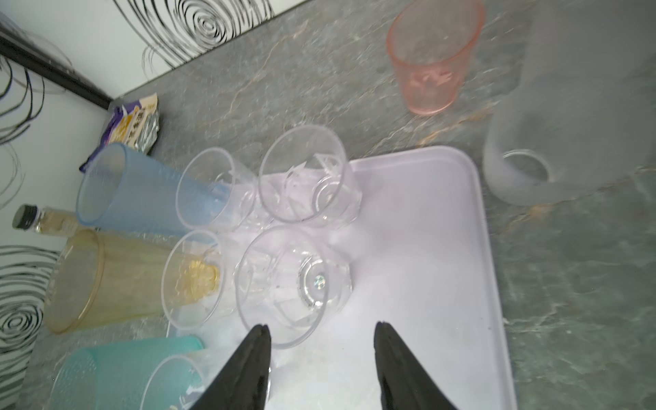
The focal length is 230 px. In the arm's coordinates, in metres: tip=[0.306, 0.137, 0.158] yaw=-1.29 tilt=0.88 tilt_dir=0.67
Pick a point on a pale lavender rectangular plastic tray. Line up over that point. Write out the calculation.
Pale lavender rectangular plastic tray: at (415, 245)
Spot straight below the gripper: (387, 308)
Offset right in the image ~ 0.033 m
Offset up in the image ~ 0.055 m
Image right, in the arm's axes = (cos(yaw), sin(yaw)) = (cos(-1.29), sin(-1.29)) = (0.277, -0.961)
Image up, in the arm's axes = (-sin(yaw), cos(yaw)) = (0.961, 0.277)
Move = offset right * image right + offset up * image up = 0.033 * (0.277, -0.961) + 0.055 * (0.961, 0.277) = (0.062, -0.016) m
Target = tip + move = (0.306, 0.137) + (0.062, -0.016) = (0.368, 0.121) m
Length of the move = sqrt(0.062**2 + (-0.016)**2) = 0.064 m
Lined up to begin with (within 0.02 m)? 0.064 >= 0.02, so no
